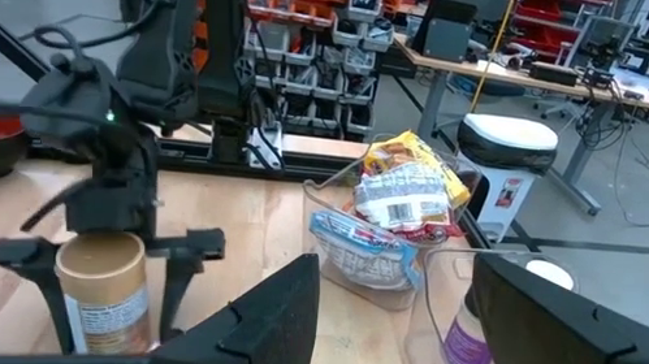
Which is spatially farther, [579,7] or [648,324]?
[579,7]

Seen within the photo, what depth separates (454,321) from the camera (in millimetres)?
377

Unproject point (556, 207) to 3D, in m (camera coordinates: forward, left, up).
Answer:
(2.662, -1.529, -0.167)

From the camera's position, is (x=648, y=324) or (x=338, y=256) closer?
(x=338, y=256)

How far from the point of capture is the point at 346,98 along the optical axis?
2358mm

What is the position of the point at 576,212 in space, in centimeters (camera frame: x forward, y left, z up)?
(263.5, -165.8, -20.0)

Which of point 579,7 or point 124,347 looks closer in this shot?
point 124,347

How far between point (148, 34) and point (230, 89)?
0.201 meters

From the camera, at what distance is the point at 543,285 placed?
0.080 meters

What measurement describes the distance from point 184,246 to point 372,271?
19.6 cm

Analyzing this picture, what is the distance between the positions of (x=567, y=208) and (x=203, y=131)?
2.656m

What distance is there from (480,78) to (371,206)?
2026 millimetres

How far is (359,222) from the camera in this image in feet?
1.501

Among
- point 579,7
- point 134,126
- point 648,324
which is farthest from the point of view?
point 579,7

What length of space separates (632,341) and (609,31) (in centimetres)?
390.2

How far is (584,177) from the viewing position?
10.411 feet

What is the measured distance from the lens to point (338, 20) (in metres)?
2.231

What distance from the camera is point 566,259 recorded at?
84.70 inches

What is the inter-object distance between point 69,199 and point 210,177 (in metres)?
0.332

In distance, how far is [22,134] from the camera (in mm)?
572

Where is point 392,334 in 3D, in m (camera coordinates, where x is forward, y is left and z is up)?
(0.441, -0.073, -0.164)

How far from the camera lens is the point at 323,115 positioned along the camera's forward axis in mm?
2457

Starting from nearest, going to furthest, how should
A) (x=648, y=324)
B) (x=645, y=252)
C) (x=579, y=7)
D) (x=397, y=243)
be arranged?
(x=397, y=243)
(x=648, y=324)
(x=645, y=252)
(x=579, y=7)
